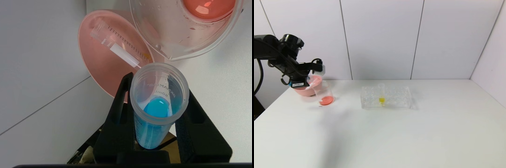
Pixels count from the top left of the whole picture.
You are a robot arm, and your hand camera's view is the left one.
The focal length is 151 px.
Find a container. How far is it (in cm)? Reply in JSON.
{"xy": [185, 30], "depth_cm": 16.6}
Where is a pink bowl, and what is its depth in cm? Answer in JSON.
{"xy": [102, 69], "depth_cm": 28.7}
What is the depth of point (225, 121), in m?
0.265
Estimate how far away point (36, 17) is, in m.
0.231
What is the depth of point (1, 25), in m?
0.201
